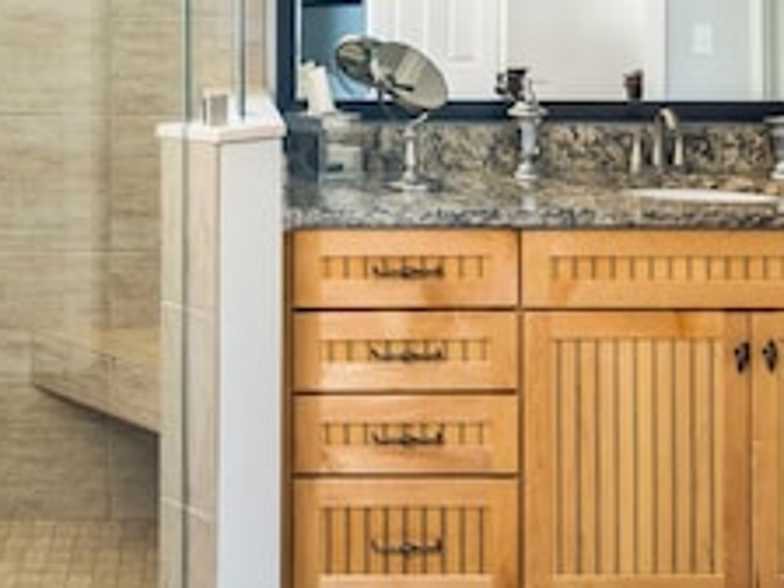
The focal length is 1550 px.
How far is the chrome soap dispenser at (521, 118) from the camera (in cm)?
352.8
